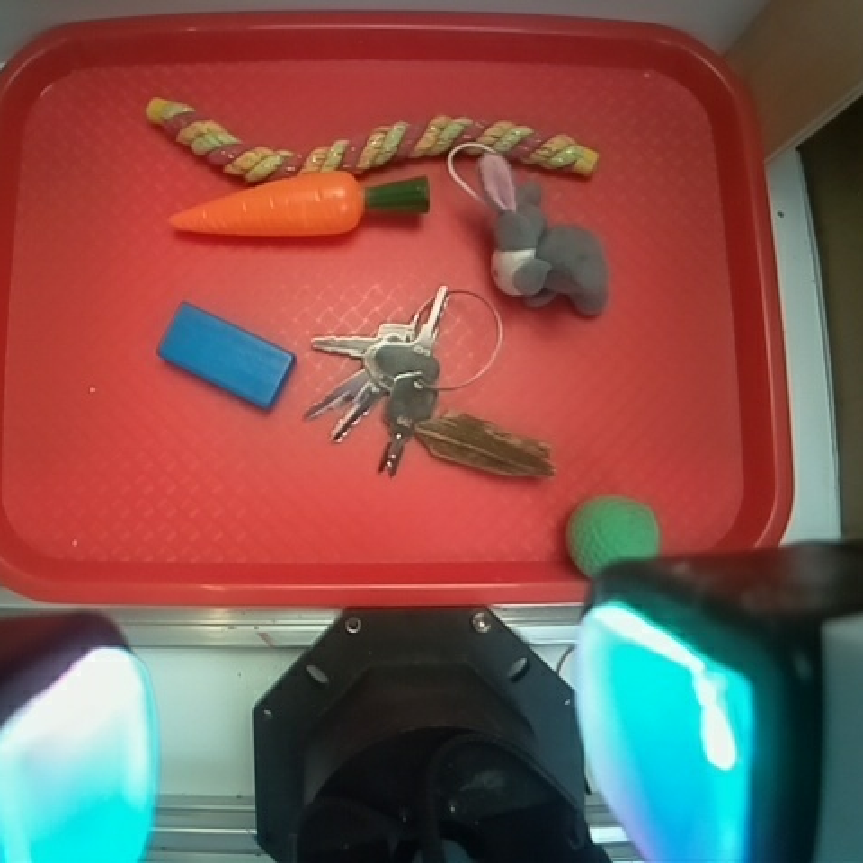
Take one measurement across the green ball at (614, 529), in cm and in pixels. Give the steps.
Actual size ≈ 4.2 cm
Edge pixels: (567, 544), (655, 518)
Size in pixels = √((655 − 567)² + (544 − 518)²) = 92 px
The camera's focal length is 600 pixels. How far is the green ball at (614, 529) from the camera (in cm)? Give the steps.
Distance = focal length × actual size ÷ size in pixels = 600 × 4.2 ÷ 92 = 27.4 cm
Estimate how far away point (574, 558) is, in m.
0.276
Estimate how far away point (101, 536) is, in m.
0.295
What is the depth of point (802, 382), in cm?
30.4
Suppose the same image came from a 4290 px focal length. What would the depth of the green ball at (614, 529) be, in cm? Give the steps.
Distance = focal length × actual size ÷ size in pixels = 4290 × 4.2 ÷ 92 = 195.8 cm
